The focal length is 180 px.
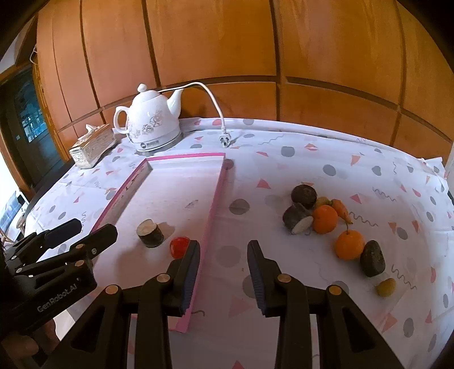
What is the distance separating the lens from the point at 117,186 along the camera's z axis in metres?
0.355

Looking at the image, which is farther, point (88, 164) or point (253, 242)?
point (88, 164)

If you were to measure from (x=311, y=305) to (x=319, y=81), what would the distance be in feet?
1.622

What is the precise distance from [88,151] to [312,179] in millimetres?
666

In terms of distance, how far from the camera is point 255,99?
0.428 m

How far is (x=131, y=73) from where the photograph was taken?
17.46 inches

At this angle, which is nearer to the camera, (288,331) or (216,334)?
(288,331)

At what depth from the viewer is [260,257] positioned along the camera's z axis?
0.096 m

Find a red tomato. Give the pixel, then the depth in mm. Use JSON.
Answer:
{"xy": [179, 246], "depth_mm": 196}

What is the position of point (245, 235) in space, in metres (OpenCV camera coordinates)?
(0.029, 0.050, 0.227)

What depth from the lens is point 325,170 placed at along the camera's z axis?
317mm

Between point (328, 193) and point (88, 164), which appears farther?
point (88, 164)

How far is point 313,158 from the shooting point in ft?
1.096

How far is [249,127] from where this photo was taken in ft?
1.512

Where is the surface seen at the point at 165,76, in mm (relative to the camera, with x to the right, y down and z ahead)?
(-188, -393, 438)

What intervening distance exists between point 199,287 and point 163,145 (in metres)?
0.390

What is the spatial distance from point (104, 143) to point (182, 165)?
16.13 inches

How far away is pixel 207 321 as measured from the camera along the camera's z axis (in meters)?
0.150
